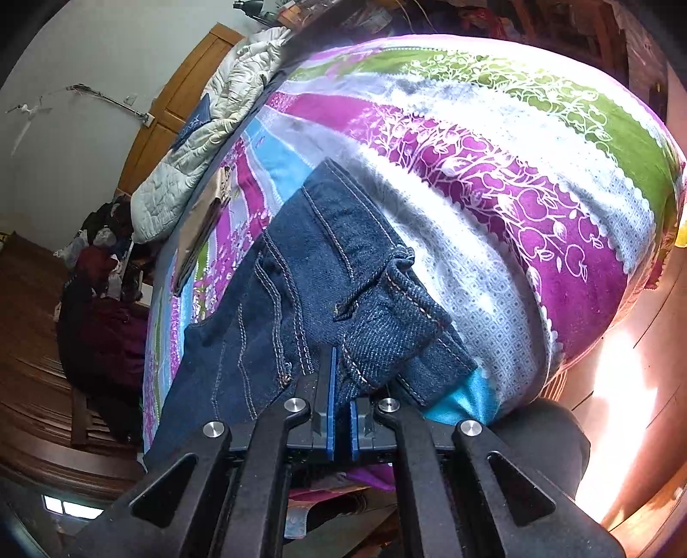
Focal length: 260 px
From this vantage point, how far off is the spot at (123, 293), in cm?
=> About 131.0 cm.
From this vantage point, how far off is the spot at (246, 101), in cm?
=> About 93.6 cm.
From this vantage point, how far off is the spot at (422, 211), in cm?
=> About 19.0 cm.
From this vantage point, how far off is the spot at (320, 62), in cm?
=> About 54.2 cm.
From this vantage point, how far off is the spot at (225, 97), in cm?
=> About 100.3 cm.
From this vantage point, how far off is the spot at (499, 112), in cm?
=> About 15.4 cm.
